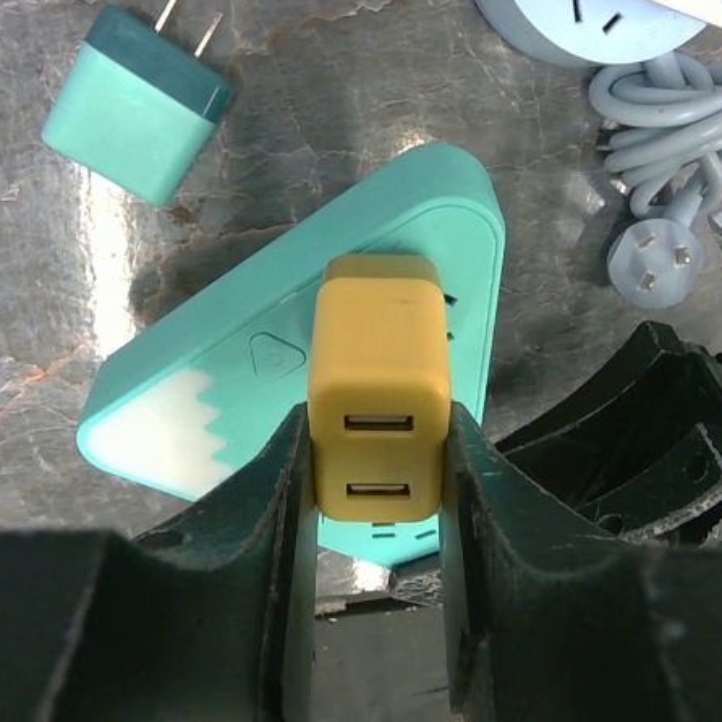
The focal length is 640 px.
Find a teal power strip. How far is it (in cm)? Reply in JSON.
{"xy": [185, 405], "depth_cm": 16.9}
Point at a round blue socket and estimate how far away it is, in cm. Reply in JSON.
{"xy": [567, 18], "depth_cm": 20.1}
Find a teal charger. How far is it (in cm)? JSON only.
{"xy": [140, 107], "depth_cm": 18.3}
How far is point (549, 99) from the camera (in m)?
0.241
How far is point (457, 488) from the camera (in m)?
0.097
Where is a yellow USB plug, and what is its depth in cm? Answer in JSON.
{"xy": [379, 365], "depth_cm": 11.9}
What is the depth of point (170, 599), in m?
0.045
